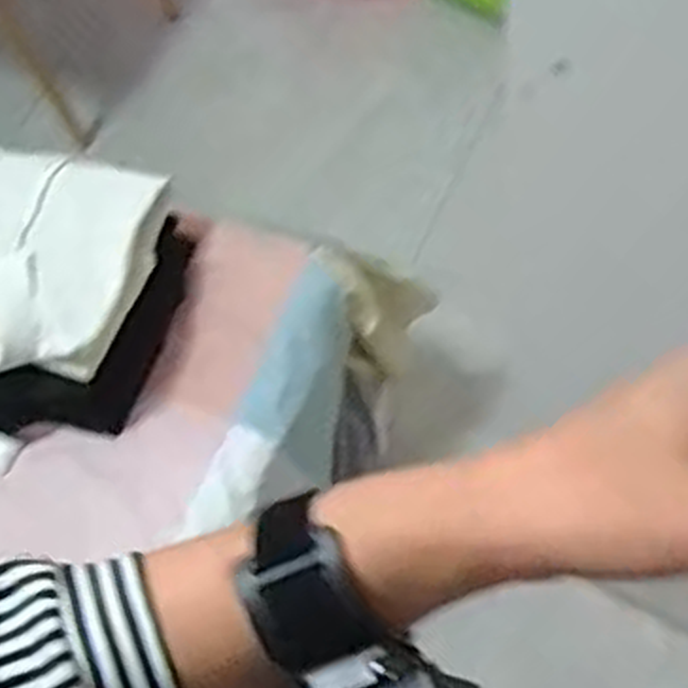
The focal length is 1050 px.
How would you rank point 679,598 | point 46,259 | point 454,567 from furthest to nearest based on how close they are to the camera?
point 679,598 > point 46,259 > point 454,567

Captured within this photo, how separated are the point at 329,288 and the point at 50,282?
0.299 metres

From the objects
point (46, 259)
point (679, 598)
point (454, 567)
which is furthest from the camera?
point (679, 598)

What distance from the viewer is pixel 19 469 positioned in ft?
3.913

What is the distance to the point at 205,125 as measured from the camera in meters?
1.733

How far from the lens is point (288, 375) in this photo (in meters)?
1.163

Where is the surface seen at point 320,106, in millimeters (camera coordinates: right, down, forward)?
(-42, -384, 1743)

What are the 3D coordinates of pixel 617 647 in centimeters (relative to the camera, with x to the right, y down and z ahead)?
(32.6, 36.5, 127.2)

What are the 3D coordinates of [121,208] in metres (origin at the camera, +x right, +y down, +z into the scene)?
(-0.244, -0.147, 1.142)

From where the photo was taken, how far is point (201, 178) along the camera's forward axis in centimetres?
175.6

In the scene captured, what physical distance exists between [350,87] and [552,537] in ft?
4.960

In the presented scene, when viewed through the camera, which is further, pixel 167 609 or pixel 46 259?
pixel 46 259

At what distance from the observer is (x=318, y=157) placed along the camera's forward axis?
5.849 ft

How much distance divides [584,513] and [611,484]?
1.1 cm

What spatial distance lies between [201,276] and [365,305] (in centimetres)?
19.2

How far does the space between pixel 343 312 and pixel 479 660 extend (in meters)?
0.465

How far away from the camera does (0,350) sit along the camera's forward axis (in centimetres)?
108.3

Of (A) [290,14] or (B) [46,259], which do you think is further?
(A) [290,14]

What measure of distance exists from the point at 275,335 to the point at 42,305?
25.3cm

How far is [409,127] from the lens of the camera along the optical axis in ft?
5.797

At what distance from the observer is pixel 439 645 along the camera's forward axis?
4.162 feet

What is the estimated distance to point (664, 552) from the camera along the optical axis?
29.2 cm
